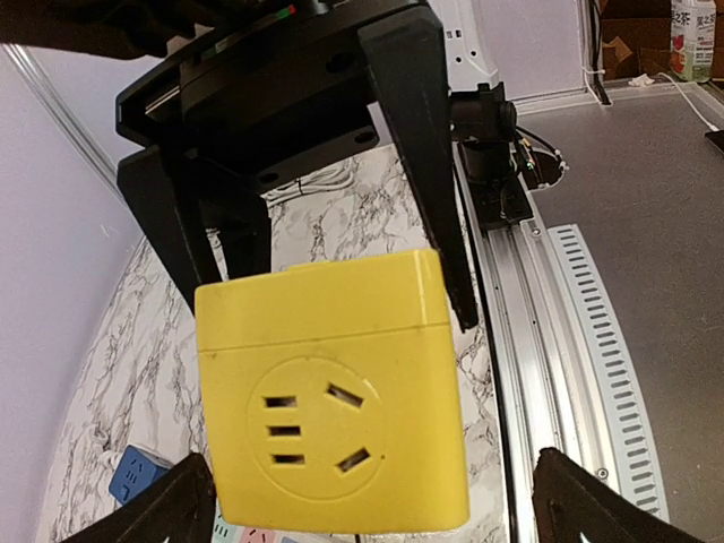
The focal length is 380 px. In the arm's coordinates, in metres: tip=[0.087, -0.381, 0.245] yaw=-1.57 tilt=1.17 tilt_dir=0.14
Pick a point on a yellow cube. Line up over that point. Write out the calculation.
Yellow cube: pixel (328, 359)
Spot straight below the gripper: (372, 477)
Gap right in the image: about 0.005 m (as if seen from straight overhead; perspective puts the point's pixel left of the landing spot)
Gap up in the image: about 0.015 m
Image right, in the arm's axes = (cos(yaw), sin(yaw)) = (cos(-1.57), sin(-1.57)) = (0.001, -1.000)
Image up, in the arm's axes = (-sin(yaw), cos(yaw)) = (1.000, 0.001)
Move = gap right * image right + gap up * image up = 0.005 * (0.001, -1.000) + 0.015 * (1.000, 0.001) = (0.015, -0.005) m
New position = tip + move = (0.087, -0.381) + (0.015, -0.005) = (0.102, -0.386) m
Length of the move = sqrt(0.015^2 + (-0.005)^2) = 0.016 m
Lined up before moving (within 0.02 m)? 0.016 < 0.02, so yes
